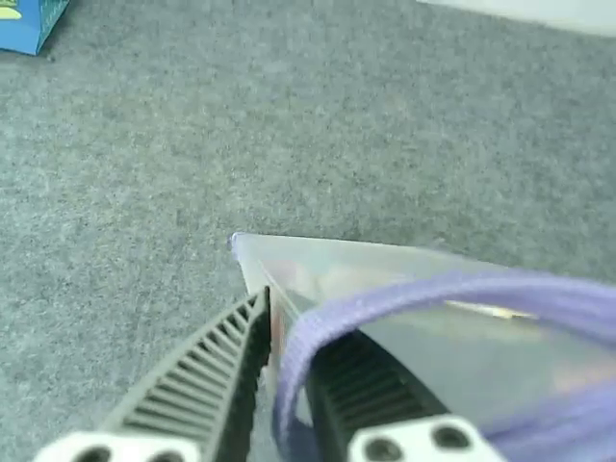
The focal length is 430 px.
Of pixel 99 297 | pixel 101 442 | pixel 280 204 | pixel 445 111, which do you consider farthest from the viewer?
pixel 445 111

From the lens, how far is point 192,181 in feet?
1.091

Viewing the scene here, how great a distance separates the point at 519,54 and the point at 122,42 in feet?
1.207

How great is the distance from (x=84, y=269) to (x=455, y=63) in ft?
1.192

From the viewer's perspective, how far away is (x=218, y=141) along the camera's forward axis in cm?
34.9

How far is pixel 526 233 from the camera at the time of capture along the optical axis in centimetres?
35.2

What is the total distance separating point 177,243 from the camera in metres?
0.314

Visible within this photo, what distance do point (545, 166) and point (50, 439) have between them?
0.420 meters

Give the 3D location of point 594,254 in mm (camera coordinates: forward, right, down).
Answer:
(353, 233, 19)

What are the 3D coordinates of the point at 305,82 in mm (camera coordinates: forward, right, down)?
(381, -1, -130)

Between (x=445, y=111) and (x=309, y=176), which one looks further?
(x=445, y=111)

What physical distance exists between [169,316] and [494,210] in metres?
0.264

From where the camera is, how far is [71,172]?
0.324 meters

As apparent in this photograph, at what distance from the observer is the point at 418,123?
1.245 feet

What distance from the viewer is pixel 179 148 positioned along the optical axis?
341 mm

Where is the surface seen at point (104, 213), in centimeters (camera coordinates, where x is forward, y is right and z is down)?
(31.5, -14.6, -1.3)

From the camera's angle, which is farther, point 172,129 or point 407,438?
point 172,129

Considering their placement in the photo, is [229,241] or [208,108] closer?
[229,241]

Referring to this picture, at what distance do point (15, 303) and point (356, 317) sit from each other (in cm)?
27.2

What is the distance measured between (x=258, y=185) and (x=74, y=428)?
201 millimetres

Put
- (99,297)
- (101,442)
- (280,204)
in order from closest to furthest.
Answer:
(101,442)
(99,297)
(280,204)

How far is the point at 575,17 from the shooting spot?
0.437 m

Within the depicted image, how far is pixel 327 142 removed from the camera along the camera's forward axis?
0.361 meters
